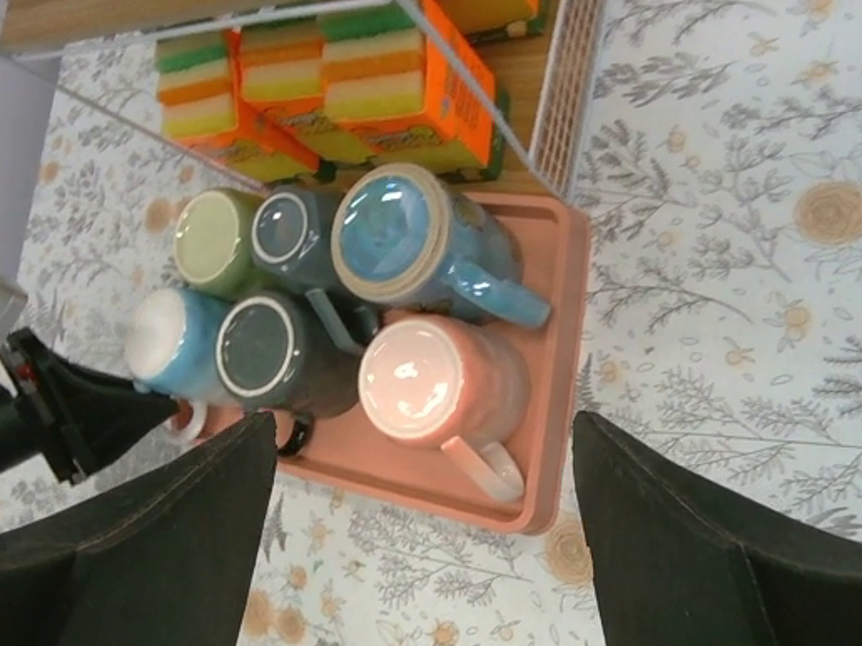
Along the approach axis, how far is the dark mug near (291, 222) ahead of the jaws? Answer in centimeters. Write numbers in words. twenty-five centimetres
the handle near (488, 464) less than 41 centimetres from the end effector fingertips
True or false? true
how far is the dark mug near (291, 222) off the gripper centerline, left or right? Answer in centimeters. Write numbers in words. left nine centimetres
